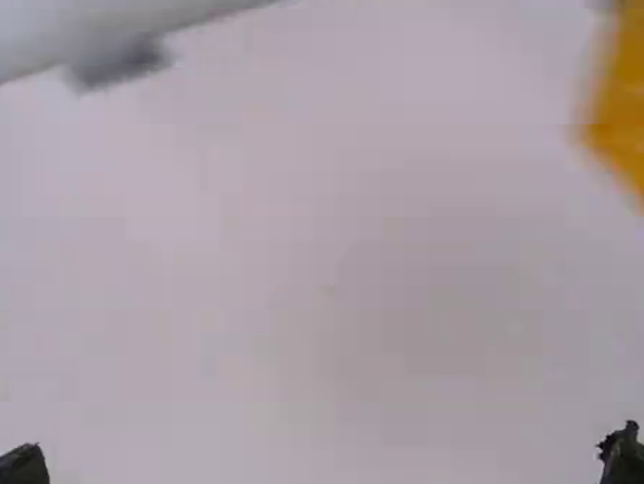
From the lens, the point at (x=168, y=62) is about 37.3 cm away.
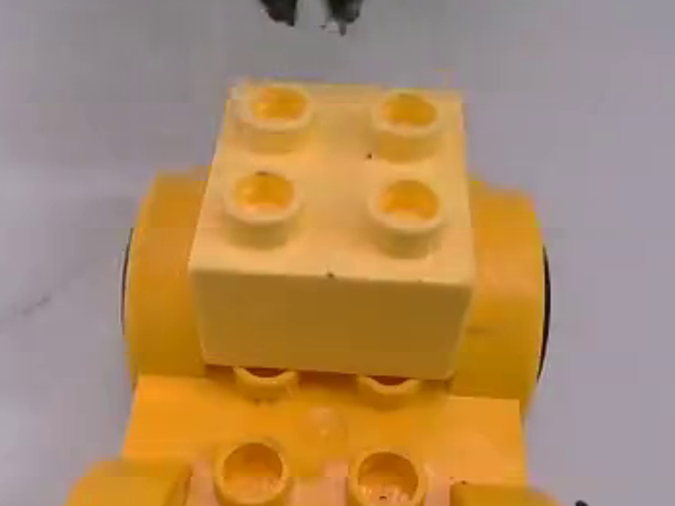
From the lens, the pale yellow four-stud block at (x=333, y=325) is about 8.9 cm away.
